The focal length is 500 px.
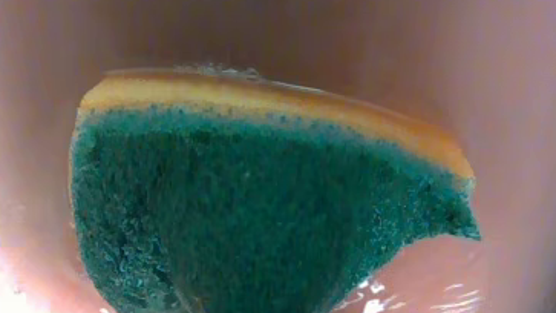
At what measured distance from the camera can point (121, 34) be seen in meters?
0.09

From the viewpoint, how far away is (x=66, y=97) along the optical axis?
88 mm

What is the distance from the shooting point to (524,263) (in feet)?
0.35

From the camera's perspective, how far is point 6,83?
86mm

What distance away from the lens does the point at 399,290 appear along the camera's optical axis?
0.348ft

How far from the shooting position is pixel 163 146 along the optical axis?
0.08 m

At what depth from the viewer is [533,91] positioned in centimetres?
9.6

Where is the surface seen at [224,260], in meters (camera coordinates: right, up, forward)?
(-0.008, -0.016, 0.076)

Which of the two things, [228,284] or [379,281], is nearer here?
[228,284]

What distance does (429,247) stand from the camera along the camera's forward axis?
0.10 meters

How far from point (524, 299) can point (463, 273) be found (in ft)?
0.06

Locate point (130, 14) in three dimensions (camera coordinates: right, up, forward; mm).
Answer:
(-25, 24, 85)

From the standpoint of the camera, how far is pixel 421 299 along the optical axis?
10.7 cm

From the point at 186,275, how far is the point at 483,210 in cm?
6.2

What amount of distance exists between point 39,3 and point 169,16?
2.2 centimetres

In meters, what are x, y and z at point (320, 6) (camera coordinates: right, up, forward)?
(0.007, 0.026, 0.088)

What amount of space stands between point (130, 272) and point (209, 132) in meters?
0.03

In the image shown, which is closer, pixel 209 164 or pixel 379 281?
pixel 209 164

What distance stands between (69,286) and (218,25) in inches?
2.37

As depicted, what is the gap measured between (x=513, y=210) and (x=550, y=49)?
0.03m

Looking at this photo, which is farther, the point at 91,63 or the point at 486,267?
the point at 486,267
